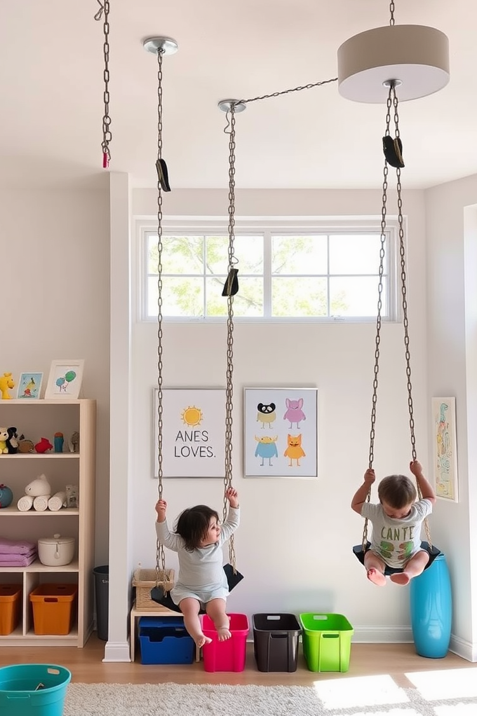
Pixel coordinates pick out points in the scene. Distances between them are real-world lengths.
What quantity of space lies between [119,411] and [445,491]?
2.18 m

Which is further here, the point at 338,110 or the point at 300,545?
the point at 300,545

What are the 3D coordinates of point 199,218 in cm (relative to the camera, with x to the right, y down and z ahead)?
(-27, -95, 515)

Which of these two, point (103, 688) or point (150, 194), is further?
point (150, 194)

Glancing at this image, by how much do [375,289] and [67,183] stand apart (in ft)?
7.31

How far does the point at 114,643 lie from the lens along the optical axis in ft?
14.9

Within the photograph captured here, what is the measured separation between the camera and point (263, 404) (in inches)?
198

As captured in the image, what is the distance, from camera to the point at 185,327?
199 inches

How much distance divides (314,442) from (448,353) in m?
1.04

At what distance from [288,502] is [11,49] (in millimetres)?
3204

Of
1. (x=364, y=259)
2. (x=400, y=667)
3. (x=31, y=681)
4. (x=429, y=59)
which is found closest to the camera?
(x=429, y=59)

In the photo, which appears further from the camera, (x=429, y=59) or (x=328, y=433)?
(x=328, y=433)

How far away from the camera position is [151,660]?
177 inches

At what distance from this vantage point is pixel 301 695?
13.2 feet

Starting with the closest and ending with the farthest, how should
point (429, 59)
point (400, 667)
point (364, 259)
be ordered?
point (429, 59), point (400, 667), point (364, 259)

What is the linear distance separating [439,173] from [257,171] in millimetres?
1153

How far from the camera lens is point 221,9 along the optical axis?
109 inches

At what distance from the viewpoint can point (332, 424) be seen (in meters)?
5.06

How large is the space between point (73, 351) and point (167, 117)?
196 centimetres

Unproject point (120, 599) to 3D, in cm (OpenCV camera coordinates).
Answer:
(-73, 150, 460)

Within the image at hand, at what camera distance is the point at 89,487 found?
4923 millimetres

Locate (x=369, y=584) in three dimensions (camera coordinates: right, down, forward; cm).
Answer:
(87, 151, 501)

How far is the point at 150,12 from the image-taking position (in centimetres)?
279
